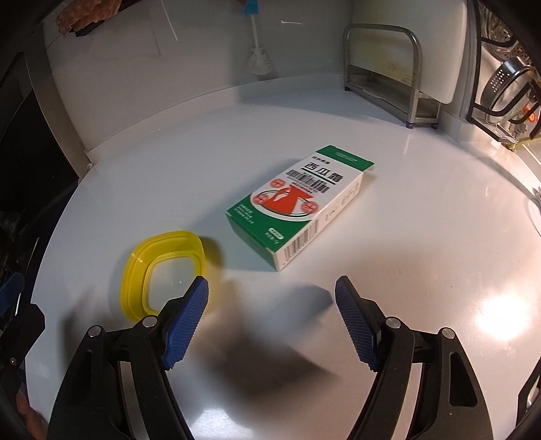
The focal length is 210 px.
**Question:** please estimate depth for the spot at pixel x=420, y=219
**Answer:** 6 in

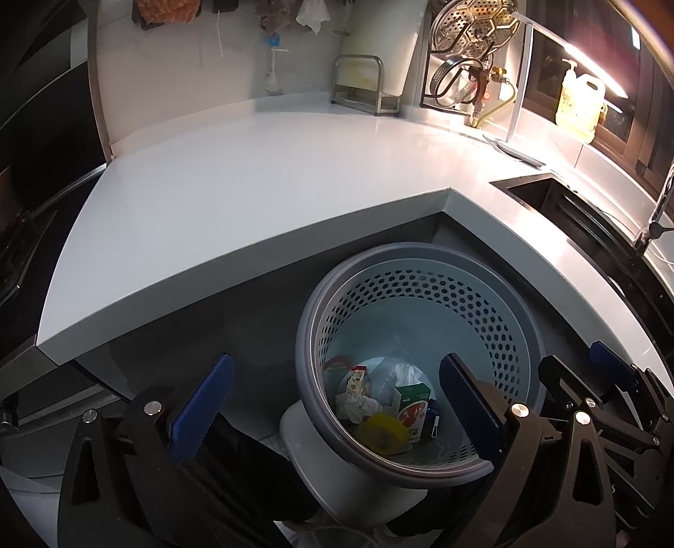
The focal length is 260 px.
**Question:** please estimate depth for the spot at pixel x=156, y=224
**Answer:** 8 in

